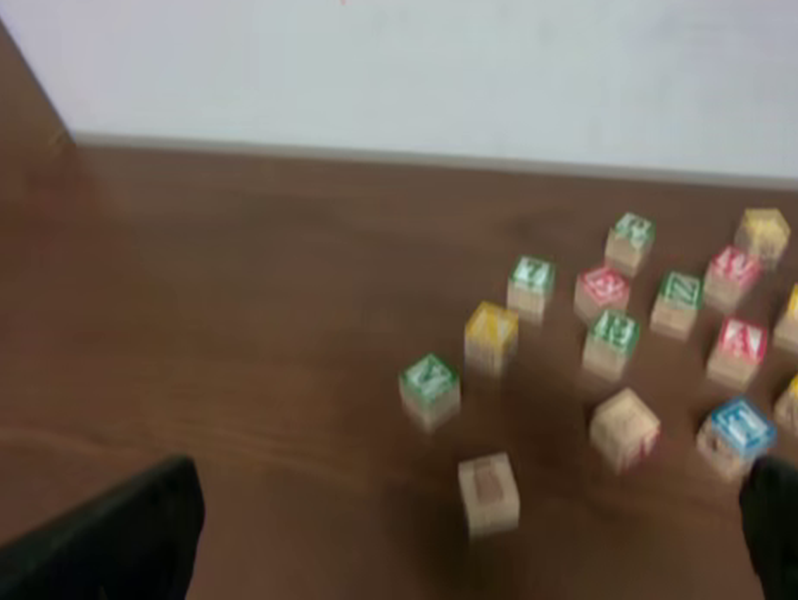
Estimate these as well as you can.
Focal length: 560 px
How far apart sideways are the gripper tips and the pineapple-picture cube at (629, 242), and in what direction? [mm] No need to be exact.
Roughly 133 mm to the right.
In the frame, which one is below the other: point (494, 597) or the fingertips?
Point (494, 597) appears below the fingertips in the frame.
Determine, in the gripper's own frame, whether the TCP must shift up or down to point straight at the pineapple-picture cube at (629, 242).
Move down.
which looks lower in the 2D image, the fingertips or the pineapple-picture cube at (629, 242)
The fingertips are lower in the 2D image.
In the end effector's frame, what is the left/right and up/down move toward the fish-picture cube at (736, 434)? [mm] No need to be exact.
Go 165 mm to the right and 157 mm down.
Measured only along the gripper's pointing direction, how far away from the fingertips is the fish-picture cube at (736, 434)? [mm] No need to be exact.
196 mm more.
